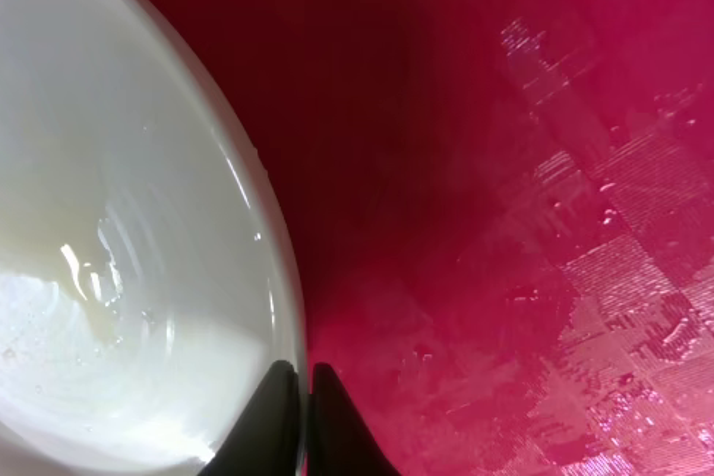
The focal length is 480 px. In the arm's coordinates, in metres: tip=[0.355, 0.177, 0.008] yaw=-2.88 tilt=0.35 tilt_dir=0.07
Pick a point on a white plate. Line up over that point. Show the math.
White plate: pixel (68, 309)
Spot straight below the gripper: (320, 345)
Offset right in the image: about -0.075 m
Offset up in the image: about -0.009 m, after correcting for the viewing angle (in raw pixels, the point is above the landing spot)
Image right, in the arm's axes = (cos(yaw), sin(yaw)) = (cos(-2.88), sin(-2.88)) = (-0.966, -0.259)
Image up, in the arm's axes = (-sin(yaw), cos(yaw)) = (0.259, -0.966)
Move = offset right * image right + offset up * image up = -0.075 * (-0.966, -0.259) + (-0.009) * (0.259, -0.966) = (0.070, 0.028) m
Target = tip + move = (0.355, 0.177) + (0.070, 0.028) = (0.425, 0.205) m
Length of the move = sqrt(0.070^2 + 0.028^2) = 0.075 m
Already lined up (within 0.02 m)? 0.075 >= 0.02, so no
